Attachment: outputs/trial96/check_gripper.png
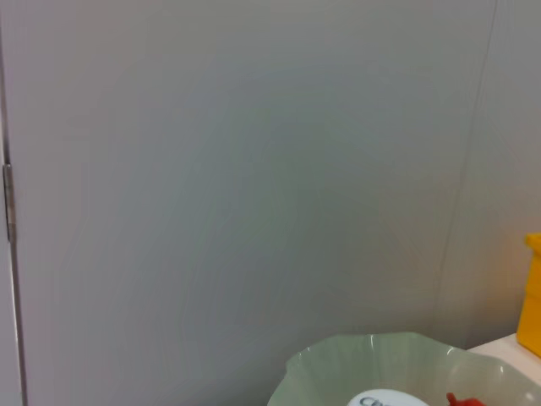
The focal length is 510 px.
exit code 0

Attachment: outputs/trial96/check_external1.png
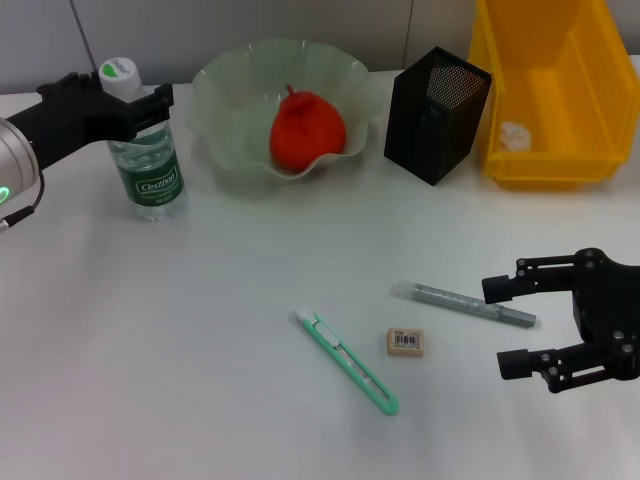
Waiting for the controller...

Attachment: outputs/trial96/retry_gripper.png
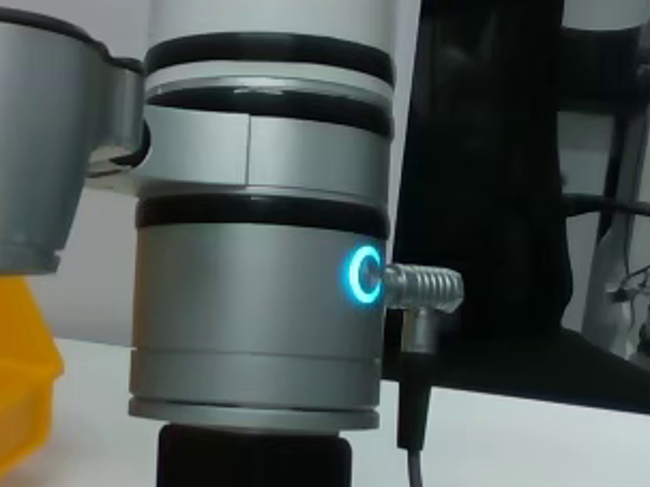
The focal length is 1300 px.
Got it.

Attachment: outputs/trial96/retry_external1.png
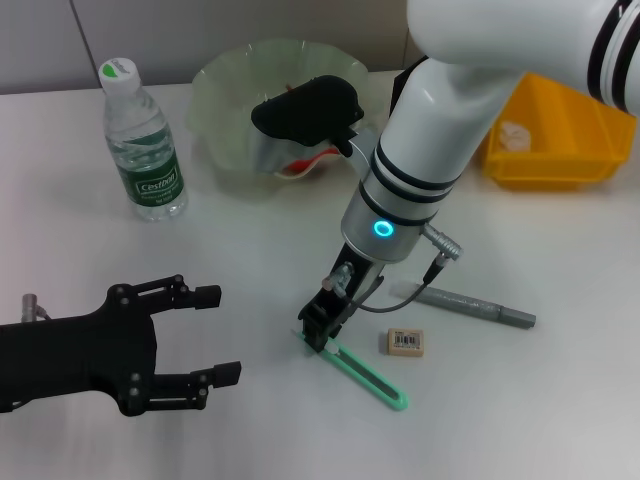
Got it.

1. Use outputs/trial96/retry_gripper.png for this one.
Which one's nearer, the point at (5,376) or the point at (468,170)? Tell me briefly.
The point at (5,376) is in front.
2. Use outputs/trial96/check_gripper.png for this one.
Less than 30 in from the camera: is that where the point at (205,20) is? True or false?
true
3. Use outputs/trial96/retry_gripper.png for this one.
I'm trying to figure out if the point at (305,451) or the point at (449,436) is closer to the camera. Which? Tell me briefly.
It's the point at (305,451).
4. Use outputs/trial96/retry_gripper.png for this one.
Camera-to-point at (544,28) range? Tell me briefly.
Depth: 80.3 in.
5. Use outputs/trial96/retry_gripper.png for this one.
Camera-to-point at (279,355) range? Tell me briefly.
10.7 in.
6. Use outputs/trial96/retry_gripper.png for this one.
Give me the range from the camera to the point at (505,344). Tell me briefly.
Roughly 77.8 in from the viewpoint.
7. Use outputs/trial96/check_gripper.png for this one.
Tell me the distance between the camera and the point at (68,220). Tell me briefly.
It's about 12.6 in away.
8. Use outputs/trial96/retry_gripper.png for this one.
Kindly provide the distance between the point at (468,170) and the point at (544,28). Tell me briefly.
About 9.5 in apart.
